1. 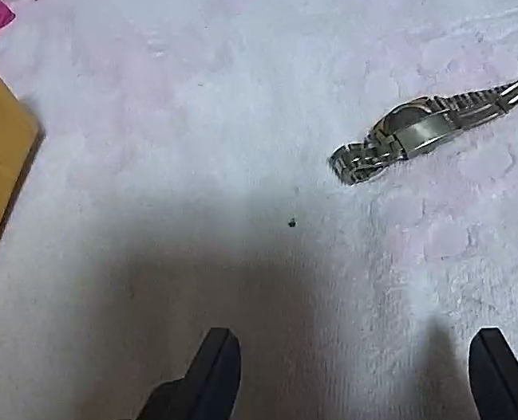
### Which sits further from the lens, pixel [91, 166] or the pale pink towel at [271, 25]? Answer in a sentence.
The pale pink towel at [271, 25], it's more distant.

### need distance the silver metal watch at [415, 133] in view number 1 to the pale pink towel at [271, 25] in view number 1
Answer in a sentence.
That's roughly 122 mm.

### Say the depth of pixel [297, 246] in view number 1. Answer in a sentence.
Its depth is about 172 mm.

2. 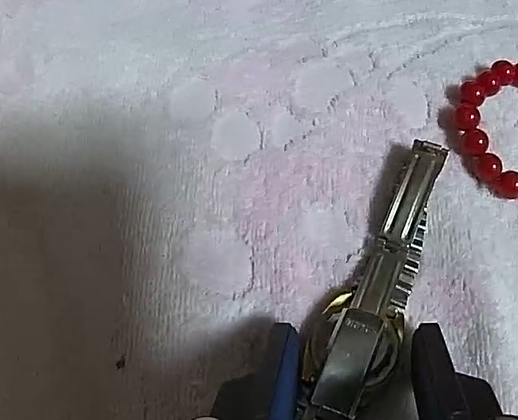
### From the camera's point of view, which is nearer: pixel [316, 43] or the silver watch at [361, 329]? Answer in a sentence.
The silver watch at [361, 329] is nearer the lens.

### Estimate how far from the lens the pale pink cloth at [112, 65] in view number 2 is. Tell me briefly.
Close to 166 mm.

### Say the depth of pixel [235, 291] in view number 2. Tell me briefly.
About 129 mm.

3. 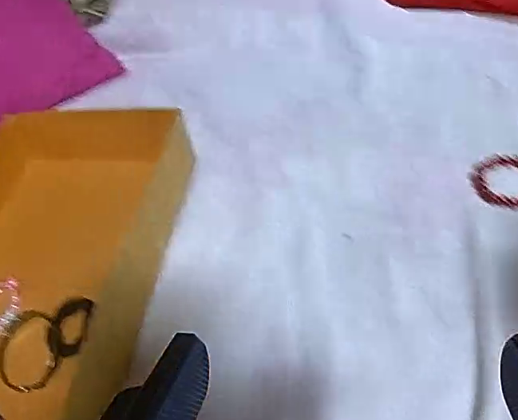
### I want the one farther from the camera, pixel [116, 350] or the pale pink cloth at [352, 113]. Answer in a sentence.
It's the pale pink cloth at [352, 113].

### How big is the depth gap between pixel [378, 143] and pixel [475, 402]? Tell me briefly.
Just about 187 mm.

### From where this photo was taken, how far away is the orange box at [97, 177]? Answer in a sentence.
The camera is 451 mm from the orange box at [97, 177].

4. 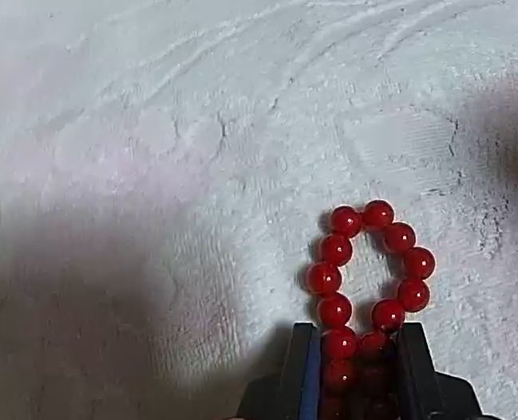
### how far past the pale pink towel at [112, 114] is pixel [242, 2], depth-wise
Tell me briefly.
Estimated 35 mm.

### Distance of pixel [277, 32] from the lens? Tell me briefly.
196 mm or so.

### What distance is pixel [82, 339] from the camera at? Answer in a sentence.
It's 134 mm away.

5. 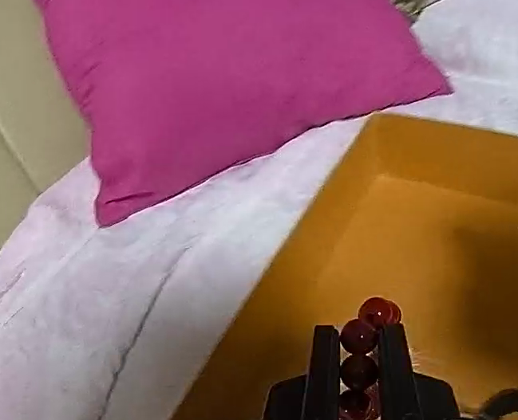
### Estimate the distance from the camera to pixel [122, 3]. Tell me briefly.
386 mm or so.

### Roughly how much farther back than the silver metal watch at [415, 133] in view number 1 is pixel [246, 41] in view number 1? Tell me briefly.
About 73 mm.

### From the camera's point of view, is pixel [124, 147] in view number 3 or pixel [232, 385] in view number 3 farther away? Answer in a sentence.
That's pixel [124, 147] in view number 3.

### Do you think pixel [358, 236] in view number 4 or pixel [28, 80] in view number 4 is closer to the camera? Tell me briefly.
Pixel [358, 236] in view number 4, it seems.

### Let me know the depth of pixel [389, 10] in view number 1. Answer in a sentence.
I'd say 245 mm.

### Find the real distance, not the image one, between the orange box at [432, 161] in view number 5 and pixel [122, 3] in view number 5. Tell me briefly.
~289 mm

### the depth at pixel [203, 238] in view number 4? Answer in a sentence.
The camera is 147 mm from pixel [203, 238] in view number 4.

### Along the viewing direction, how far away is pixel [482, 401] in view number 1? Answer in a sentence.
It's 98 mm away.

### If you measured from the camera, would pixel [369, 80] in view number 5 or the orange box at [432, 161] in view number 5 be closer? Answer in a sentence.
Pretty sure it's the orange box at [432, 161] in view number 5.

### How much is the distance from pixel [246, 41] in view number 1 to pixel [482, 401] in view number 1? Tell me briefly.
Somewhere around 218 mm.

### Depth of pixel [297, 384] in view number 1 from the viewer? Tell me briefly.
Roughly 142 mm.

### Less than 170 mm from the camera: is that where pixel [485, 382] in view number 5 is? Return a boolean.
false

